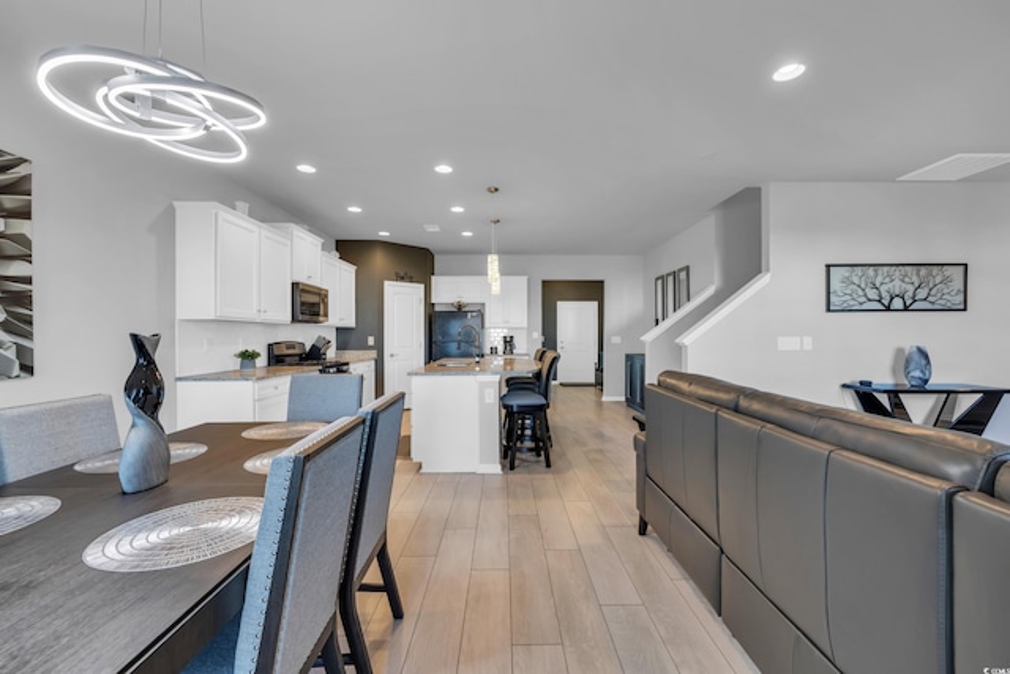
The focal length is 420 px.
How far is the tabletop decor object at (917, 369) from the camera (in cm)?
373.6
